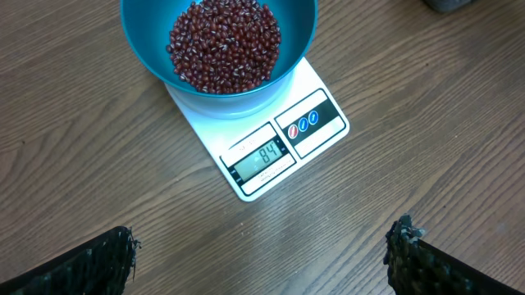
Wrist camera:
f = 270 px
<question>how far is the display seen at (x=262, y=157) in front of gripper along the direction its pointing
Roughly is fine.</question>
<answer>Looking down the gripper's axis, the fingertips are behind the display seen at (x=262, y=157) by 188 mm.</answer>
<question>does the gripper's pointing line pass within 50 mm of the display seen at (x=262, y=157)</question>
<answer>no</answer>
